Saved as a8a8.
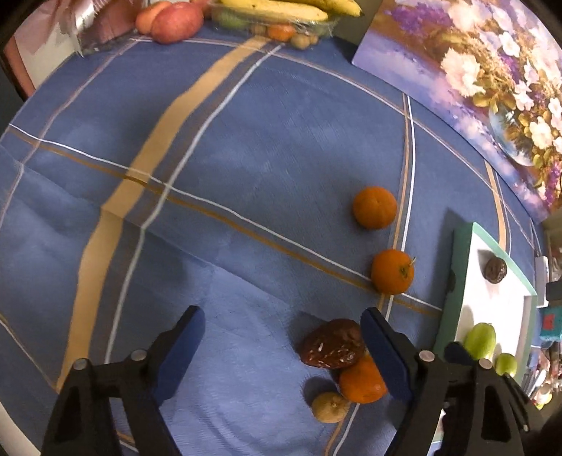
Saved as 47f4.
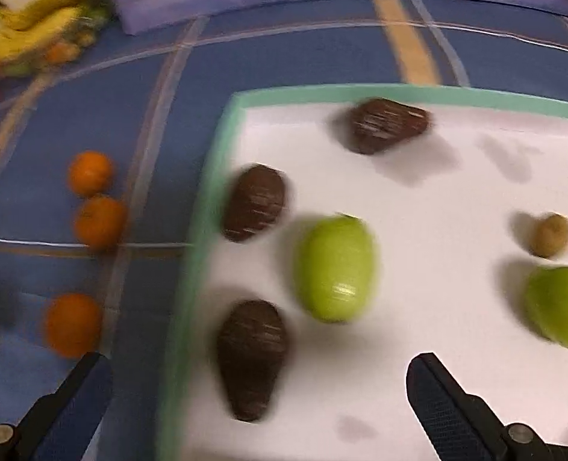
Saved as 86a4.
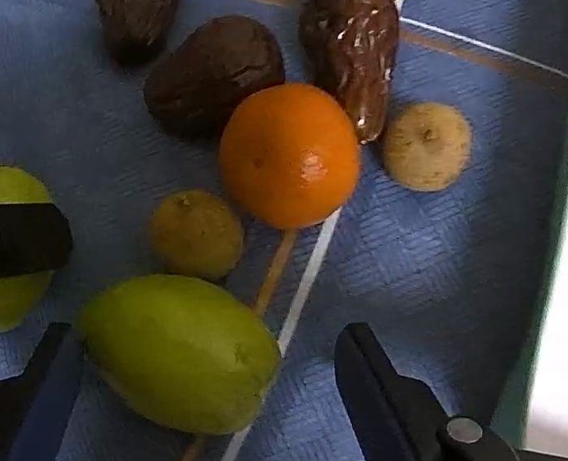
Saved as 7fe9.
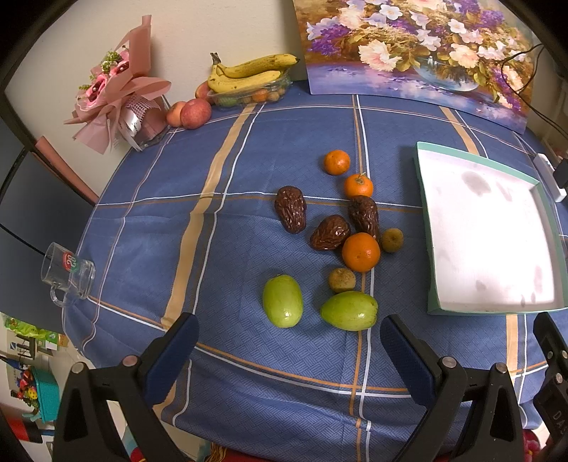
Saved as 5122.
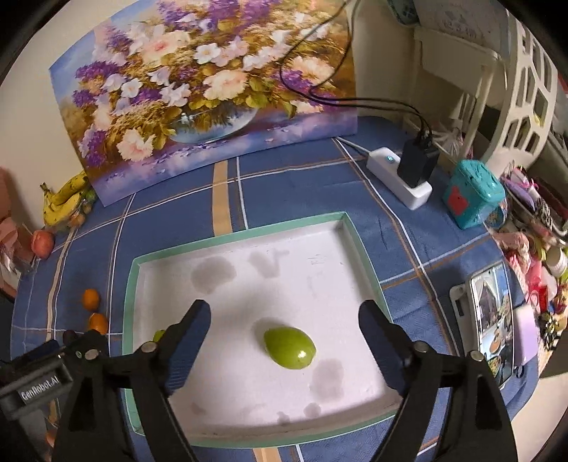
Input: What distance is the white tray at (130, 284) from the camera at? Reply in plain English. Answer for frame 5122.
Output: That's 22.7 cm.
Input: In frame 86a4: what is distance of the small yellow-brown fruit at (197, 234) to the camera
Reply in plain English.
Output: About 12.9 cm from the camera.
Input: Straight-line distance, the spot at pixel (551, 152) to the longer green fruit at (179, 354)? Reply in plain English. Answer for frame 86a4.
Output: They're about 12.8 cm apart.
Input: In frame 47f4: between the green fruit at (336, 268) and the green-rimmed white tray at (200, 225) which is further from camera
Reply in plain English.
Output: Farther: the green-rimmed white tray
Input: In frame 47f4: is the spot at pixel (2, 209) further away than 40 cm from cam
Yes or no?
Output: no
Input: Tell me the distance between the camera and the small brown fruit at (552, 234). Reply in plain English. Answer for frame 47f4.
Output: It's roughly 16.1 cm from the lens.
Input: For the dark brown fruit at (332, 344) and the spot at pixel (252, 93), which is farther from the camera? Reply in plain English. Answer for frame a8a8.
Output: That's the spot at pixel (252, 93).
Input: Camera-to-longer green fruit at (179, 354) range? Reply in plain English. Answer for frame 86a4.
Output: Around 10.8 cm.
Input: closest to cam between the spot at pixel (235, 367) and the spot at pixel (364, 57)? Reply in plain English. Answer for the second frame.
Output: The spot at pixel (235, 367).
